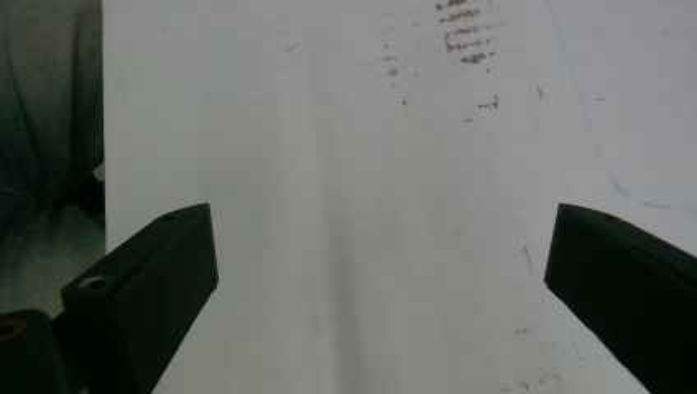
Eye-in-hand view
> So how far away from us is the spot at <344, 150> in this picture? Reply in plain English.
Along the camera's viewing axis, the spot at <344, 150> is 21.9cm out.
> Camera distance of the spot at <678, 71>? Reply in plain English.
The z-distance from the camera to the spot at <678, 71> is 23.4cm.
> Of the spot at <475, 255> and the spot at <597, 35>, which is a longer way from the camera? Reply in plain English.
Of the two, the spot at <475, 255> and the spot at <597, 35>, the farther is the spot at <597, 35>.
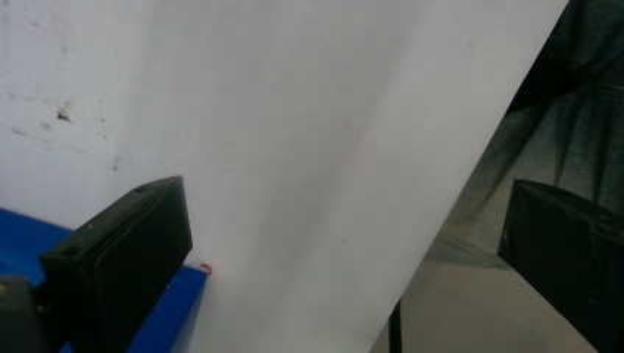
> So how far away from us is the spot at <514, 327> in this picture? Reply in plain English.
Along the camera's viewing axis, the spot at <514, 327> is 107.7cm out.
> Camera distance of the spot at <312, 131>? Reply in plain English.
The z-distance from the camera to the spot at <312, 131> is 20.0cm.
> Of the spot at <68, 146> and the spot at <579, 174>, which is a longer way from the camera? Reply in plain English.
Of the two, the spot at <68, 146> and the spot at <579, 174>, the farther is the spot at <579, 174>.
